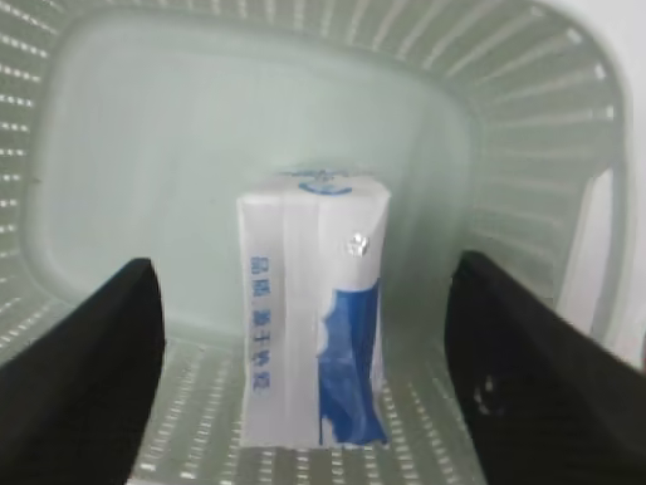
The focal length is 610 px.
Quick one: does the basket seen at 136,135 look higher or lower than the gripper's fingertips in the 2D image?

higher

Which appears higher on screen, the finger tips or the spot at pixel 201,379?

the finger tips

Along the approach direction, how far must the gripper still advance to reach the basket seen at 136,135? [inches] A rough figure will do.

5

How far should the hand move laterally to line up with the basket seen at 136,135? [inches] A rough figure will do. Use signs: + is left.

+3

